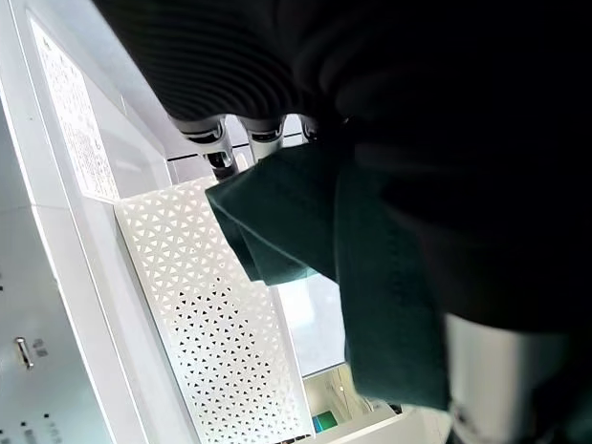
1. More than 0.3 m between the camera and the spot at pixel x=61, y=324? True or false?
False
